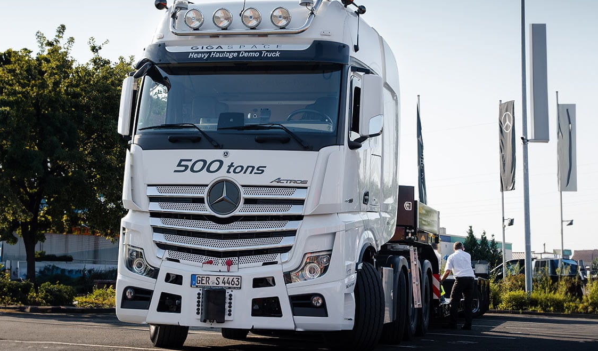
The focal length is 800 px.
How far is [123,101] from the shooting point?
374 inches

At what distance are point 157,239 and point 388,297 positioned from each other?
3.42 meters

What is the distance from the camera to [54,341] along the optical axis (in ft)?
35.2

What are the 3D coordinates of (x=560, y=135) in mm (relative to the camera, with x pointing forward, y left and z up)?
(31581, -10316, 1587)

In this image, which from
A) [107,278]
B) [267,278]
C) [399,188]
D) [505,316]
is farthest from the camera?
[107,278]

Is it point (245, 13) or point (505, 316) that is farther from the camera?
point (505, 316)

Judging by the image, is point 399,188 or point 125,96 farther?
point 399,188

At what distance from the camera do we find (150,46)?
376 inches

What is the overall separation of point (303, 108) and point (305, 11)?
128cm

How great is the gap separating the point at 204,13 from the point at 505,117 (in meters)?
19.8

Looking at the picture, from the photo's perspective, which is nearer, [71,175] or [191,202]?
[191,202]

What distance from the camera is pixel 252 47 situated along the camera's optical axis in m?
9.18

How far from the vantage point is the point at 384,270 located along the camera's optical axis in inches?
417

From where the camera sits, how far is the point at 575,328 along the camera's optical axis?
1731 centimetres

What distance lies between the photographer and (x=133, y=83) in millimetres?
9491

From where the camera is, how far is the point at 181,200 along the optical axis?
865 centimetres

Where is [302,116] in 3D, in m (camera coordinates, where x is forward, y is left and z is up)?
(8.86, -0.04, 0.65)

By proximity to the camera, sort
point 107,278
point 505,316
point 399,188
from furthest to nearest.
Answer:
point 107,278, point 505,316, point 399,188

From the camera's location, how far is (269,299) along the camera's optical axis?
840 cm

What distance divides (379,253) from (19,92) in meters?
15.7

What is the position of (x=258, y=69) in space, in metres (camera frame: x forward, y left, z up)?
(9.17, 0.46, 1.22)

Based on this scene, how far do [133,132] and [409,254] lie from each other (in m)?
5.97

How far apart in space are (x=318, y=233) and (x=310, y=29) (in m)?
2.43
